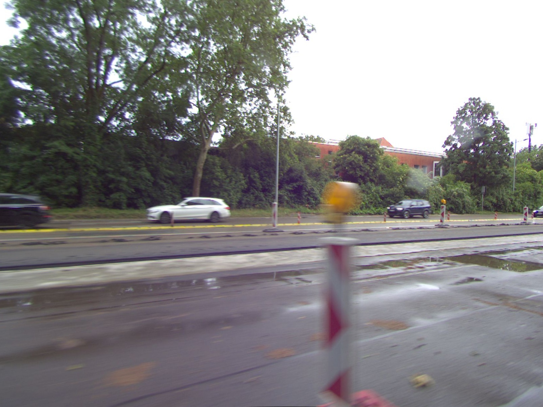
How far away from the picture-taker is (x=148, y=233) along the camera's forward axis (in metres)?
11.4

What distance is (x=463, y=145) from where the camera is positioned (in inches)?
1708

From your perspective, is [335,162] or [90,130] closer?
[90,130]

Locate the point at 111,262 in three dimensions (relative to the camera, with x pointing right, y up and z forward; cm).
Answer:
(-357, -125, 767)

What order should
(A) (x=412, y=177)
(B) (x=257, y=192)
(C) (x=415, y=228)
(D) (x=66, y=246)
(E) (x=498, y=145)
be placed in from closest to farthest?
(D) (x=66, y=246) → (C) (x=415, y=228) → (B) (x=257, y=192) → (A) (x=412, y=177) → (E) (x=498, y=145)

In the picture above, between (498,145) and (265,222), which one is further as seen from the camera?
(498,145)

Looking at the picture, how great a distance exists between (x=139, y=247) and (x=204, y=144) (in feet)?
55.3

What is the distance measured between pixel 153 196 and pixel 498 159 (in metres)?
40.9

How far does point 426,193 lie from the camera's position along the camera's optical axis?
3533cm

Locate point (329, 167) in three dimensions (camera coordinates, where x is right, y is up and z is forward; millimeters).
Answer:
(5761, 3498, 33001)

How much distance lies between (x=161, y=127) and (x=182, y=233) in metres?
14.9

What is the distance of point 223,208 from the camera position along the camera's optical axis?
20463 mm

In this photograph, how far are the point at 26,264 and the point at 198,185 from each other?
18954mm

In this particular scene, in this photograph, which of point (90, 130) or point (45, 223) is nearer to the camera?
point (45, 223)

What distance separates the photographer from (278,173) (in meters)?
29.4

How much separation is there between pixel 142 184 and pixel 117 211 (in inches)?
109

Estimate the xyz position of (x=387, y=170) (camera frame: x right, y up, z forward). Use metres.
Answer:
(12.88, 3.52, 36.29)

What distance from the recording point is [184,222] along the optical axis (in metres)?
17.5

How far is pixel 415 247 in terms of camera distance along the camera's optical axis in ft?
35.7

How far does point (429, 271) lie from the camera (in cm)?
703

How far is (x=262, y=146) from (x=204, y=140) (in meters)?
6.71

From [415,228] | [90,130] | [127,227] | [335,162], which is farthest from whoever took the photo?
[335,162]

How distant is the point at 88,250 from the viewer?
27.8 ft
